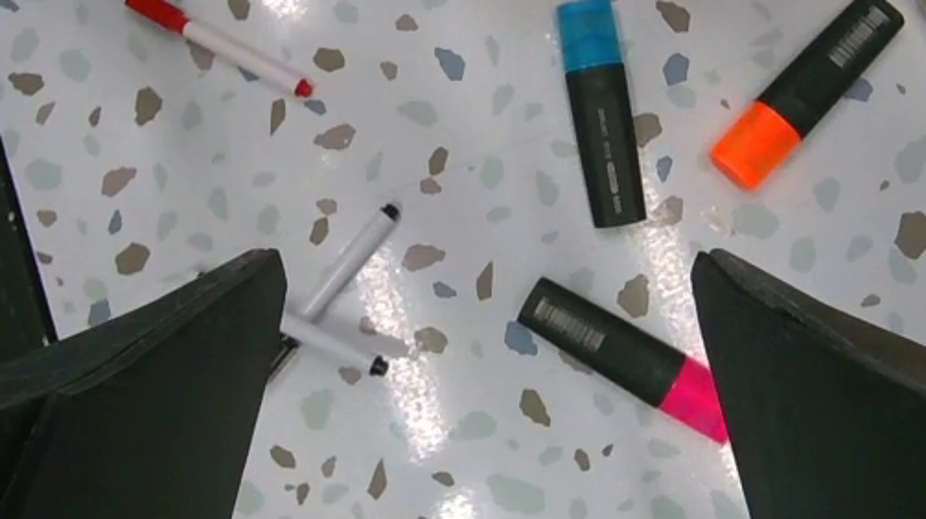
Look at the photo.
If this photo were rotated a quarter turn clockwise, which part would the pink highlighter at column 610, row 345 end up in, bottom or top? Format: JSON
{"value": "bottom"}
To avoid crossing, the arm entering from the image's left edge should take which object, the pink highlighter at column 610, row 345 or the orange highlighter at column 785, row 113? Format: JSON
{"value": "the pink highlighter"}
